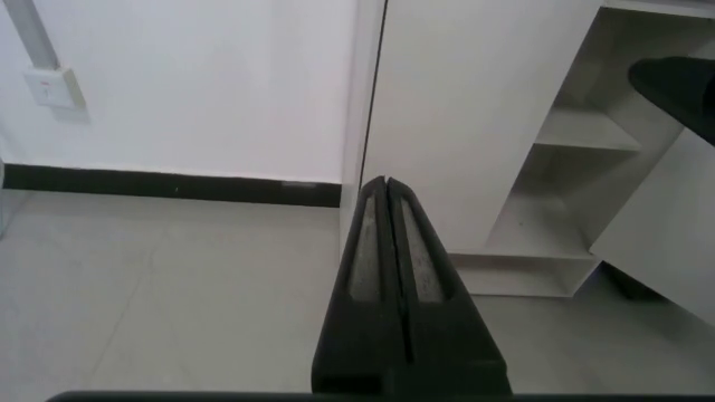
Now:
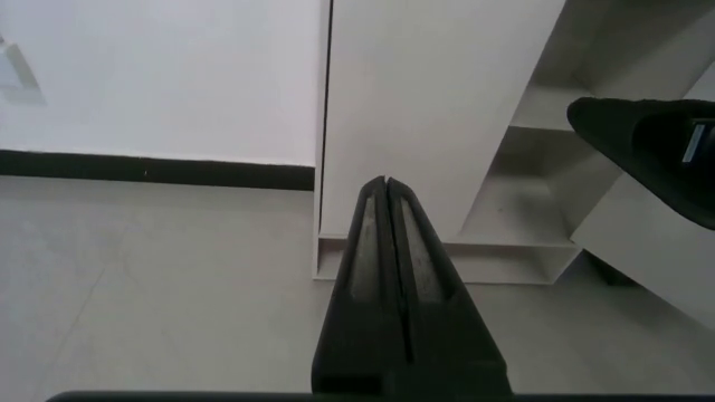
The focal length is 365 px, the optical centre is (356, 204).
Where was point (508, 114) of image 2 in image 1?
[536, 130]
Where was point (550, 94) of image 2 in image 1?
[569, 116]
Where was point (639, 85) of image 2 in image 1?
[650, 106]
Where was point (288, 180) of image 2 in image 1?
[315, 197]
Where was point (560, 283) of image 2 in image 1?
[578, 296]
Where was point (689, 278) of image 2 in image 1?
[708, 286]
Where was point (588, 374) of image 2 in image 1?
[613, 384]
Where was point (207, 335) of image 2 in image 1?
[242, 344]
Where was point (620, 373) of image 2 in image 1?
[644, 384]
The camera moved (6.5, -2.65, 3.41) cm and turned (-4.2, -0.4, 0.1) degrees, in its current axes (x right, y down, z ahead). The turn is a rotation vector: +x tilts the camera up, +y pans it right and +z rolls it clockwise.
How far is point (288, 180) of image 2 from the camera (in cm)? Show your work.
Same point in image 1: (315, 197)
Lens distortion: small
With the camera's turn undone = (315, 197) rotated by (4.2, 0.4, -0.1) degrees = (317, 170)
Parallax in x = 317 - 288 = 29 px
Pixels from centre = 317 - 356 = -39 px
Depth = (focal length * move right - pixels from centre * move ahead) / parallax = (365 * 6.5 - (-39) * 3.41) / 29 = (2372.5 - (-132.99)) / 29 = 2505.49 / 29 = 86.4 cm
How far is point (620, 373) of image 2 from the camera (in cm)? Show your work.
Same point in image 1: (644, 384)
Lens distortion: small
With the camera's turn undone = (644, 384) rotated by (4.2, 0.4, -0.1) degrees = (639, 352)
Parallax in y = 352 - 373 = -21 px
Pixels from centre = 352 - 204 = 148 px
Depth = (focal length * move down - pixels from centre * move ahead) / parallax = (365 * (-2.65) - 148 * 3.41) / (-21) = (-967.25 - 504.68) / (-21) = -1471.93 / (-21) = 70.1 cm
